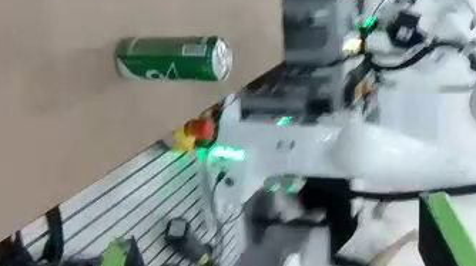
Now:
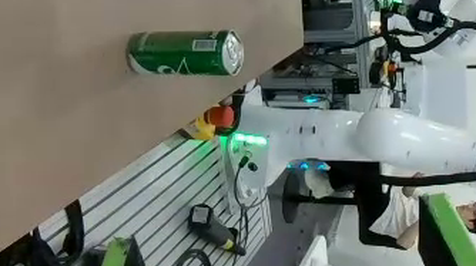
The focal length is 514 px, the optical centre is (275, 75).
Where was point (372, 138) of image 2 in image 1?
[352, 153]
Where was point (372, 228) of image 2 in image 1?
[341, 251]
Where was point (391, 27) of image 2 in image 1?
[369, 45]
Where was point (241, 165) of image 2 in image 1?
[218, 179]
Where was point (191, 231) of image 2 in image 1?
[168, 244]
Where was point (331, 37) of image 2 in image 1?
[305, 58]
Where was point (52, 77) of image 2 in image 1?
[41, 77]
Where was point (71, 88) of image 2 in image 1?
[60, 90]
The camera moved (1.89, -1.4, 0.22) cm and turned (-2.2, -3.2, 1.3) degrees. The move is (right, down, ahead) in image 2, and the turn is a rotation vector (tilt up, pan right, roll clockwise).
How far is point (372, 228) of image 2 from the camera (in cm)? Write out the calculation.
Same point in image 1: (341, 251)
Lens distortion: too large to triangulate
Estimated depth: about 326.2 cm
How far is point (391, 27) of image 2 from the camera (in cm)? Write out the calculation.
Same point in image 1: (369, 45)
Lens distortion: small
Corrected for the turn = (369, 45) rotated by (2.2, 3.2, -1.3) degrees = (398, 22)
Shift in x = 398 - 391 = 7 px, too small to triangulate
Estimated depth: about 307.1 cm
